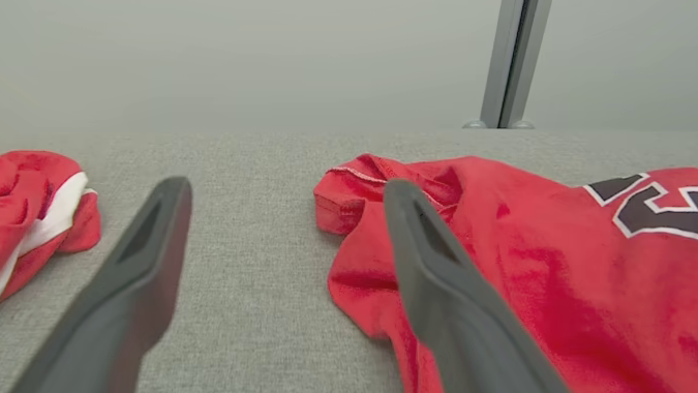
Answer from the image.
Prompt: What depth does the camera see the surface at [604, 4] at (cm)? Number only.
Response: 68.3

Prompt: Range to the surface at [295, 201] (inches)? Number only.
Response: 13.3

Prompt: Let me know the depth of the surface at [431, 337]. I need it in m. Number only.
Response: 0.085

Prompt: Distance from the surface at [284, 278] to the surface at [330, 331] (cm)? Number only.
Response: 4.2

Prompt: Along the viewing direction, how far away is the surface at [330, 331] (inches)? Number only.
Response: 9.7

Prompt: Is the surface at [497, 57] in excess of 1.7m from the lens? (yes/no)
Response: no

